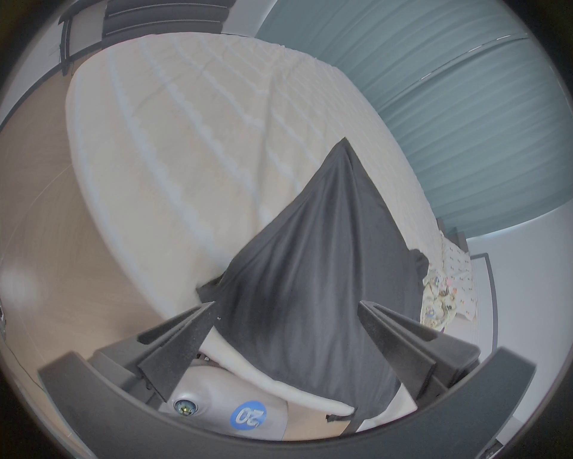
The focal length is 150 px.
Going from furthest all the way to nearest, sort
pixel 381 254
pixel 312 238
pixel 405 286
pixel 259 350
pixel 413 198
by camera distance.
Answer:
pixel 413 198 → pixel 405 286 → pixel 381 254 → pixel 312 238 → pixel 259 350

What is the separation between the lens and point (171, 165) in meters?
0.14

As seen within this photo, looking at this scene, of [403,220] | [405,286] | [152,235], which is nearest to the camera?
[152,235]

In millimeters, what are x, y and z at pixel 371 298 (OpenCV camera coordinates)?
(157, 127, 249)

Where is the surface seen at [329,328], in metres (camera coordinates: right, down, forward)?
(0.060, 0.134, 0.186)

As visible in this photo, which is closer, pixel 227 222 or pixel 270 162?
pixel 227 222

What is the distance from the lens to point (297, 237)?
0.19m

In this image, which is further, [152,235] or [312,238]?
[312,238]

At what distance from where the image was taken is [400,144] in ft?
3.66

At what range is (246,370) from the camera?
131 millimetres

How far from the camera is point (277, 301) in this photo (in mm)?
160

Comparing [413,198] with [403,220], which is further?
[413,198]

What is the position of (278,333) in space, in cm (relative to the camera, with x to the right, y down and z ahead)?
(-0.8, 11.4, 15.2)

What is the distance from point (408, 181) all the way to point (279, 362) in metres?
0.95

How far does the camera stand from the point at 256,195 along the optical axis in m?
0.19

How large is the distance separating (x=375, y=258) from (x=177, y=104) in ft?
1.41

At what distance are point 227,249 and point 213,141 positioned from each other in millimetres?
140

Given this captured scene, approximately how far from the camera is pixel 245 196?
0.18m

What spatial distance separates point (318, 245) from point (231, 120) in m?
0.22

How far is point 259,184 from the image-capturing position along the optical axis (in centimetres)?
19.2

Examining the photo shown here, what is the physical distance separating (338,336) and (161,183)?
0.967ft

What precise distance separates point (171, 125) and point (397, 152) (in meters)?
1.08

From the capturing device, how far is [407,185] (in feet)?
2.11
